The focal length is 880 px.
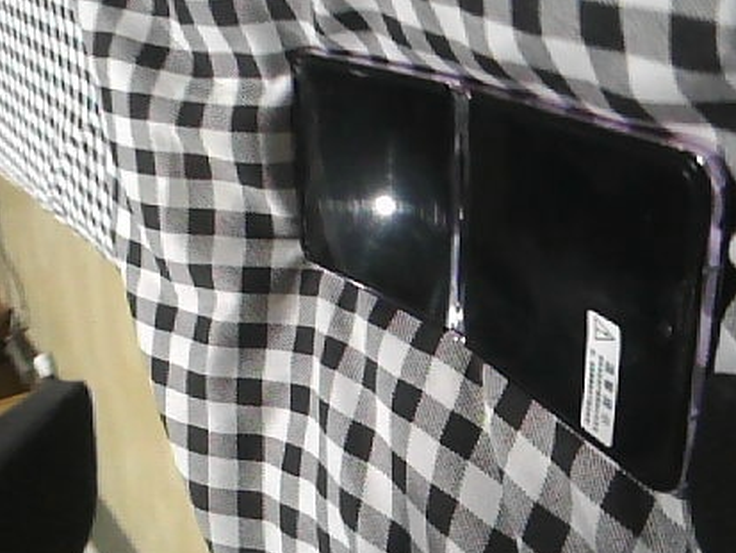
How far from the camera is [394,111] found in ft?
0.82

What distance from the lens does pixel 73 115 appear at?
27.31 inches

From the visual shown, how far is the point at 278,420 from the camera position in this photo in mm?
317

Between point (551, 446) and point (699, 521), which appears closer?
point (699, 521)

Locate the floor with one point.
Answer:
(97, 341)

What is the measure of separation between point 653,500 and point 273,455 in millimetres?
156

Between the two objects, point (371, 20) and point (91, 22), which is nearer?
point (371, 20)

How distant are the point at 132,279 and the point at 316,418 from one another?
10.1 centimetres

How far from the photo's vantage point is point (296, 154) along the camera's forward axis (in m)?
0.30

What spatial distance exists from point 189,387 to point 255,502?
0.155 ft

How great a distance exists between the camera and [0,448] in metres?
0.10

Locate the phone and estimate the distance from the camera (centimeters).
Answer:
(505, 254), 22.2 centimeters

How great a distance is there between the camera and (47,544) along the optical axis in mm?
109

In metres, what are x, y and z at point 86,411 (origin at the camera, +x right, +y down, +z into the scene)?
(-0.037, 0.018, 0.120)

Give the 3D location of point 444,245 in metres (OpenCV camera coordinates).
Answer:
(0.021, -0.009, 0.245)

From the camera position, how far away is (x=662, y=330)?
0.589 ft

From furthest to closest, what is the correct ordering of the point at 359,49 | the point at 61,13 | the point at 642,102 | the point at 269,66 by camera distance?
the point at 61,13, the point at 269,66, the point at 359,49, the point at 642,102

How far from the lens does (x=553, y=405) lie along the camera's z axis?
8.57 inches

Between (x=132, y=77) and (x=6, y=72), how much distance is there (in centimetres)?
60.2
